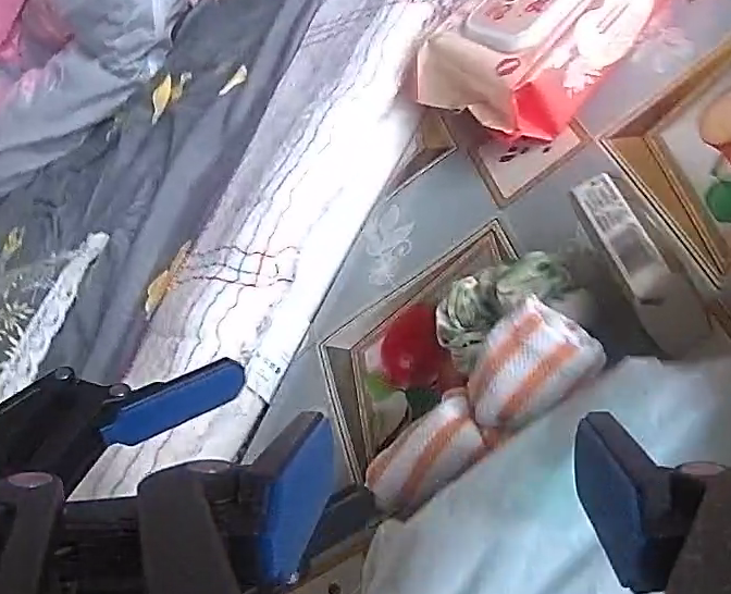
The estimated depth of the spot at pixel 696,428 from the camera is 0.232m.
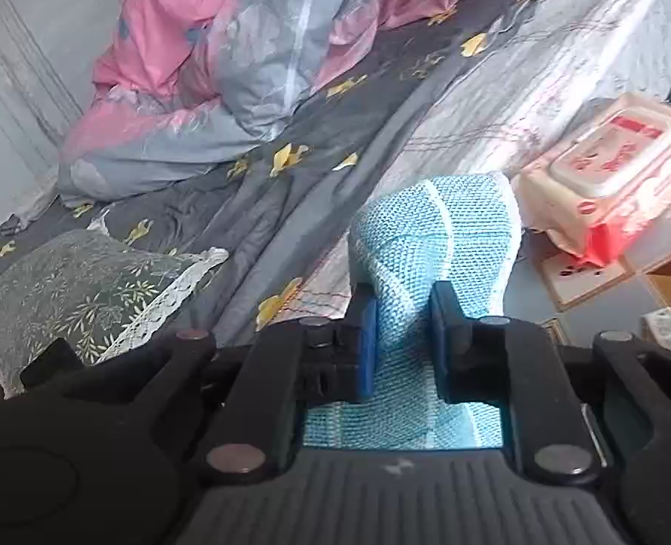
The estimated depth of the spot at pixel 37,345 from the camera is 0.623m.
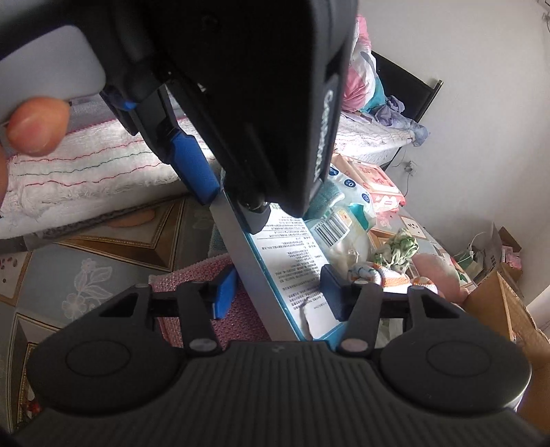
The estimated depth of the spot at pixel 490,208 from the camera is 1.439m.
